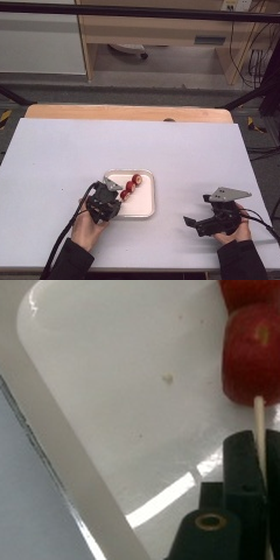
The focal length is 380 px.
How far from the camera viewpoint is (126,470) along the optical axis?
0.12m

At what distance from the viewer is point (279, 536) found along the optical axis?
0.07 meters

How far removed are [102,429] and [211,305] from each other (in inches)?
2.30

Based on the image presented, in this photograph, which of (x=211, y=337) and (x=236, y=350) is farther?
(x=211, y=337)

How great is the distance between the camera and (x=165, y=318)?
0.14 m

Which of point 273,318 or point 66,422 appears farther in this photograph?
point 66,422

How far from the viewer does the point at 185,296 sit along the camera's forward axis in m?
0.14

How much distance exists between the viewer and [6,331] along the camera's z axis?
5.48 inches

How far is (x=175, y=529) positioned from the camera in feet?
0.36

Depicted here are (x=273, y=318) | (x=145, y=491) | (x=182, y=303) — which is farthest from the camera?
(x=182, y=303)

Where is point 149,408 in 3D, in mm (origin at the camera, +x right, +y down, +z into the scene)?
(4, -4, 124)

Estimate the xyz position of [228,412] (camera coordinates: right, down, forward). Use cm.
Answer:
(2.9, -0.3, 11.8)

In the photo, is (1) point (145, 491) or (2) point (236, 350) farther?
(1) point (145, 491)

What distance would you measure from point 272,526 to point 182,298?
3.58 inches

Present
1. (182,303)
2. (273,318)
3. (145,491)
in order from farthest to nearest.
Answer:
(182,303) → (145,491) → (273,318)

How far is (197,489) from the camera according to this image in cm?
11.1

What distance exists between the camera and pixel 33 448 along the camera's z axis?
0.423 feet

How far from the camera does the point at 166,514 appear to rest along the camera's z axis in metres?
0.11

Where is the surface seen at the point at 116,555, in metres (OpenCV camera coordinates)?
(-0.006, 0.036, 0.101)

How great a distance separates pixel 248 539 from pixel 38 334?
0.10 m

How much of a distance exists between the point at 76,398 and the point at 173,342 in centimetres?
3.7

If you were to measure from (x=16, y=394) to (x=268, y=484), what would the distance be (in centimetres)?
7.6
